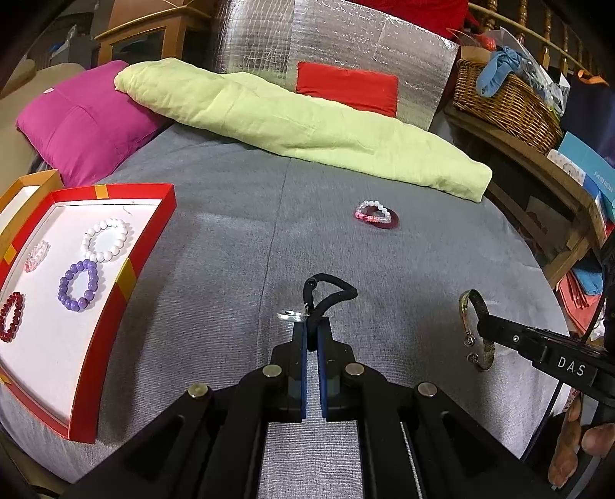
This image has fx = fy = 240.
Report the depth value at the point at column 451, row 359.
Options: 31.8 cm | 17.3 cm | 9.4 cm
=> 17.3 cm
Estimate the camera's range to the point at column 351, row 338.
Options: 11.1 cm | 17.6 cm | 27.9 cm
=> 17.6 cm
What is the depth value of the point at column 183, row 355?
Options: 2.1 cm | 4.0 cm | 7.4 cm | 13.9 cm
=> 13.9 cm
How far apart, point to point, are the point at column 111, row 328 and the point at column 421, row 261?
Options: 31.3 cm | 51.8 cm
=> 31.3 cm
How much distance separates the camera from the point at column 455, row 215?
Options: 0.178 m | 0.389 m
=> 0.389 m
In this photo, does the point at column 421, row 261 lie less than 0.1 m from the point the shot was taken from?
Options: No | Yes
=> No
